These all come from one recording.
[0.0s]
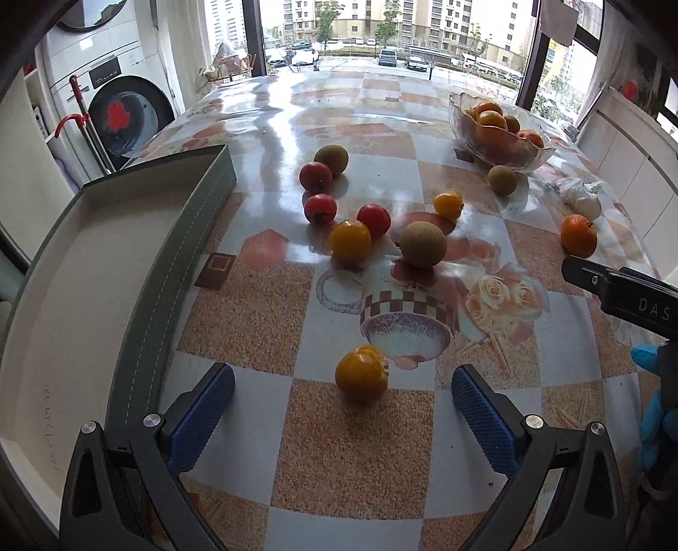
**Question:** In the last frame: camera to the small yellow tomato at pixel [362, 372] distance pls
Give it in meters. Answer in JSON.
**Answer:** {"value_m": 0.094}

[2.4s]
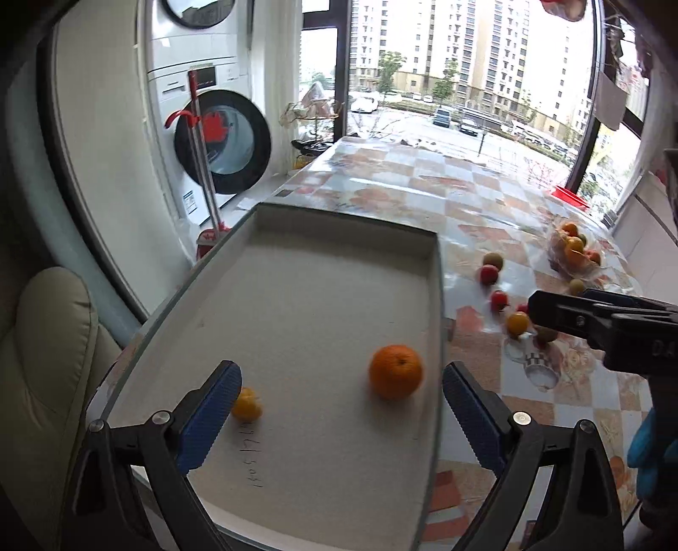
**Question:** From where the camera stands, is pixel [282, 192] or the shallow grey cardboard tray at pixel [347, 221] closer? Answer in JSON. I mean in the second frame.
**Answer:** {"value": "shallow grey cardboard tray at pixel [347, 221]"}

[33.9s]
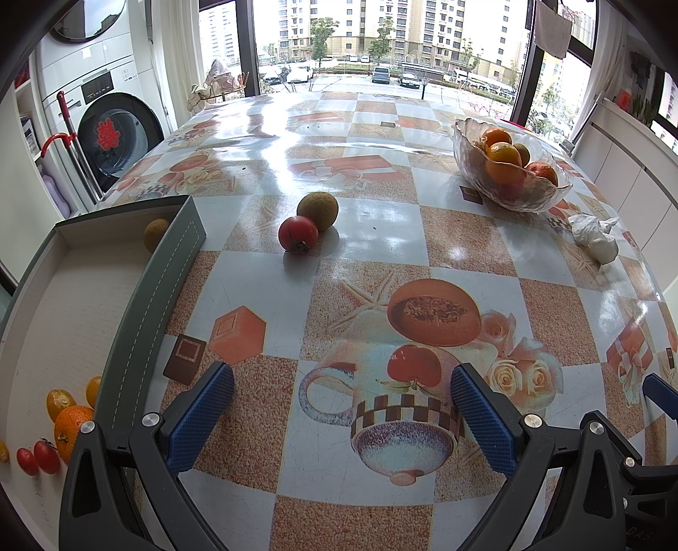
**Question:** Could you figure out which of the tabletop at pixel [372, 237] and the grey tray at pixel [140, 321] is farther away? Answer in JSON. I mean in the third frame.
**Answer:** {"value": "tabletop"}

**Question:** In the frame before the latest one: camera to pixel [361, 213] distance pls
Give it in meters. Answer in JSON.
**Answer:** {"value_m": 0.341}

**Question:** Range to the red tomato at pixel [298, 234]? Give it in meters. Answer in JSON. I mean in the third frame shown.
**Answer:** {"value_m": 0.141}

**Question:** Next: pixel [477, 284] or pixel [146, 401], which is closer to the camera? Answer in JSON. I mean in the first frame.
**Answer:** {"value": "pixel [146, 401]"}

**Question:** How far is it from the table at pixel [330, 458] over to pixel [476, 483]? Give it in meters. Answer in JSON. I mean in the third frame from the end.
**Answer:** {"value_m": 0.069}

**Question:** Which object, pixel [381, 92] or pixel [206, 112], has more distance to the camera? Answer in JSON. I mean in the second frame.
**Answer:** {"value": "pixel [381, 92]"}

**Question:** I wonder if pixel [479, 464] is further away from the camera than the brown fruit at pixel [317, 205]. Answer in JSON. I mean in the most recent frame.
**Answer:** {"value": false}

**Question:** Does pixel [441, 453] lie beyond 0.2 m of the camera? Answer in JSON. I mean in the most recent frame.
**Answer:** {"value": false}

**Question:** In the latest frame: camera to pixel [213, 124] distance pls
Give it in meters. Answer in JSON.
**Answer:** {"value_m": 0.327}

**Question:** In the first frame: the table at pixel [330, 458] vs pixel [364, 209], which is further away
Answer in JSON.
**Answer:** {"value": "pixel [364, 209]"}

